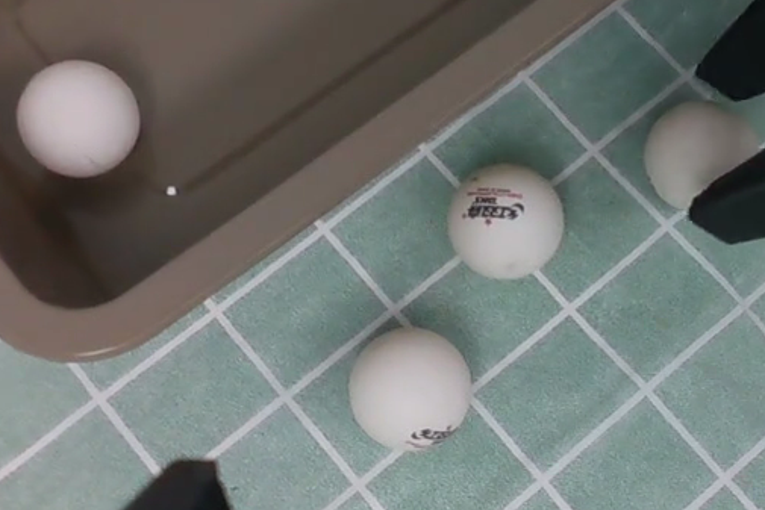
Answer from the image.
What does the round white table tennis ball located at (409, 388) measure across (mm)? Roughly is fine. 39 millimetres
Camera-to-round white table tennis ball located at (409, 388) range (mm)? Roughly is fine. 431 millimetres
